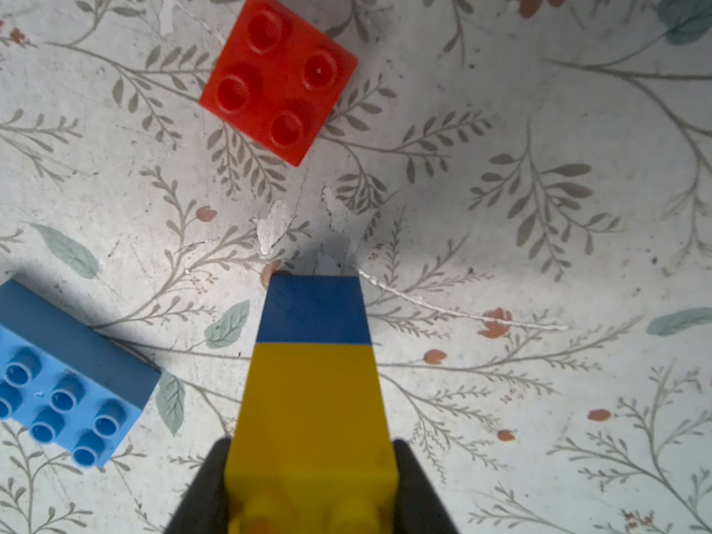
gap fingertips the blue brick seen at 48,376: 10 cm
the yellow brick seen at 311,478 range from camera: 7 cm
